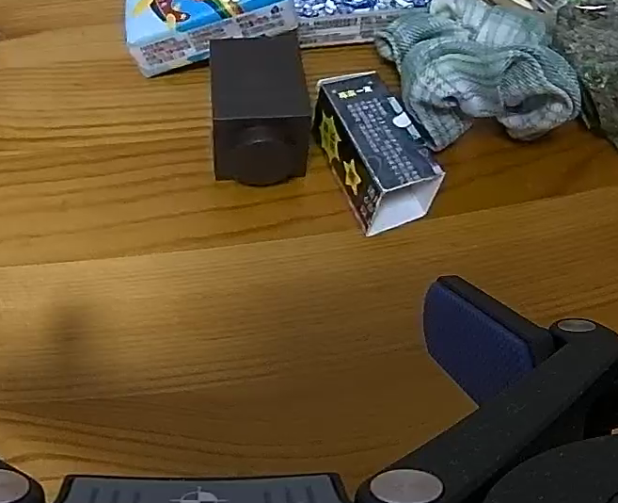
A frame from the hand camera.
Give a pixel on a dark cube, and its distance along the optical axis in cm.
260,110, 22.0 cm
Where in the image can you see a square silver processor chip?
No square silver processor chip in this image.
